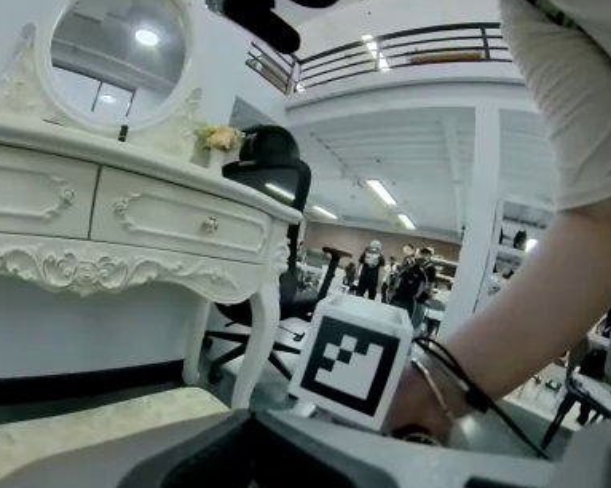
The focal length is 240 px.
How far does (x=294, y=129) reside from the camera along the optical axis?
3.42 meters

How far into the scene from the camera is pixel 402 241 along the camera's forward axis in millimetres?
6194

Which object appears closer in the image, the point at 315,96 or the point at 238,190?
the point at 238,190

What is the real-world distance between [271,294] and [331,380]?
51.1cm

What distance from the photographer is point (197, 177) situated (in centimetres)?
40.0

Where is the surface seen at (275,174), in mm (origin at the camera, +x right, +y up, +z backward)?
(-112, 272, -937)

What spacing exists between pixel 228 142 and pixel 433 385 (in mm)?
899

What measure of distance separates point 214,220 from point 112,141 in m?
0.22

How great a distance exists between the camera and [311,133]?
3.48 metres

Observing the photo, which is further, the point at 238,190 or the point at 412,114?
the point at 412,114

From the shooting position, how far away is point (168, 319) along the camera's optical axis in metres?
0.80

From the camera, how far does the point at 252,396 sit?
0.87m

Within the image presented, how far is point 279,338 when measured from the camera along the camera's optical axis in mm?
1265

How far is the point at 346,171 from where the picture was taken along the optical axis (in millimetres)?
4718

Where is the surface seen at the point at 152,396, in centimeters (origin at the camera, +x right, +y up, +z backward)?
(-19.8, -19.8, -23.3)

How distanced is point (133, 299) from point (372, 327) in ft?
2.78

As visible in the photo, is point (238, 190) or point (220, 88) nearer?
point (238, 190)

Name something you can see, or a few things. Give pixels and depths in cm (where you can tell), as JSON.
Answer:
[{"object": "oval mirror", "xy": [122, 42]}, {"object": "white carved dressing table", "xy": [51, 204], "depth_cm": 22.9}, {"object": "seat", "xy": [64, 429], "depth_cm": 11.8}]
